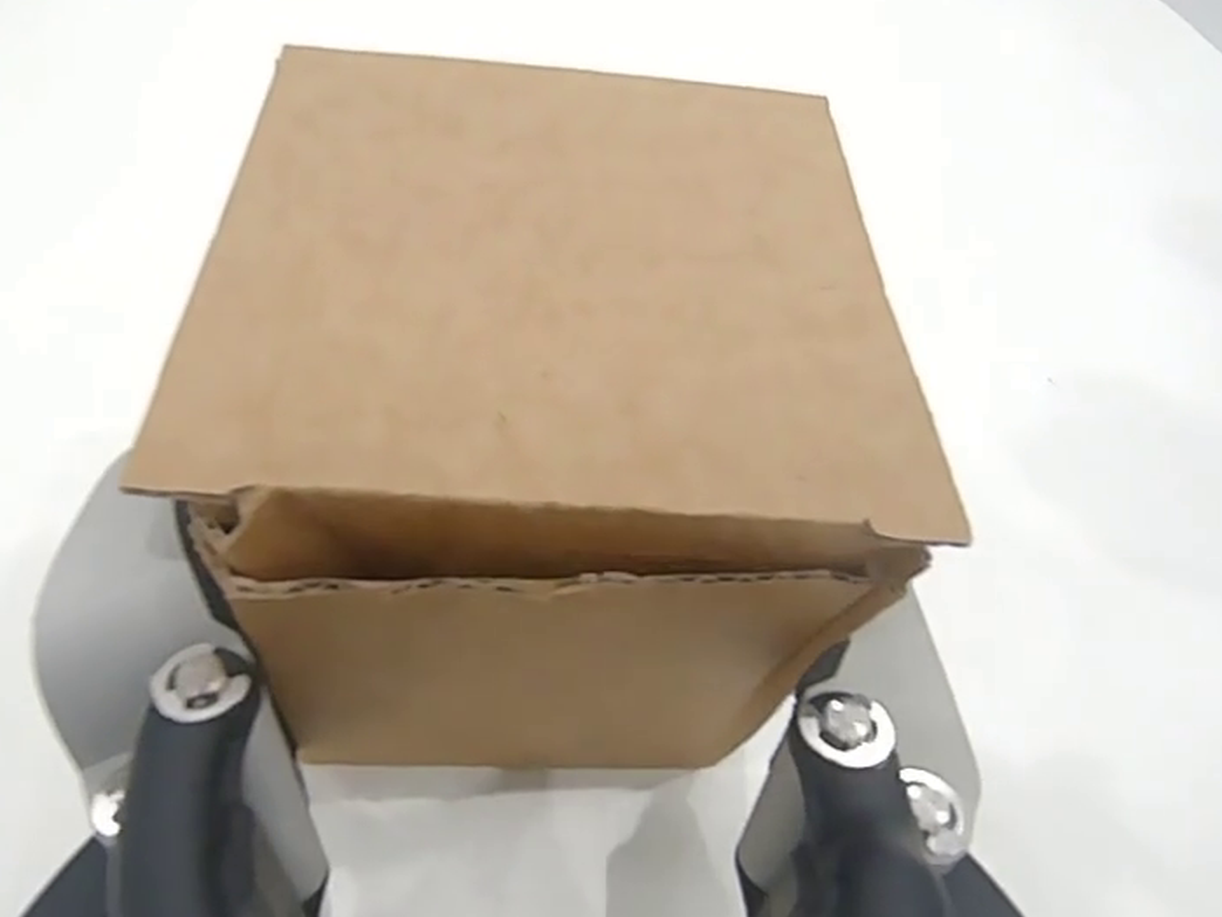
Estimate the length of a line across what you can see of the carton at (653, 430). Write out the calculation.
Actual span ≈ 8.3 cm
Endpoints: (154, 392), (945, 453)
Span in pixels = √((945 - 154)² + (453 - 392)²) = 793 px
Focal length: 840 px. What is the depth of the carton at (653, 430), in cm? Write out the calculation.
Depth = focal length × actual span / span in pixels = 840 × 8.3 / 793 = 8.8 cm
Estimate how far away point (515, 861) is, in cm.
14.3
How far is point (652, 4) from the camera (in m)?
0.29
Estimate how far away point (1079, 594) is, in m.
0.19
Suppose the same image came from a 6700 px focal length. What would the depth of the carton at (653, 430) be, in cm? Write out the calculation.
Depth = focal length × actual span / span in pixels = 6700 × 8.3 / 793 = 70.1 cm
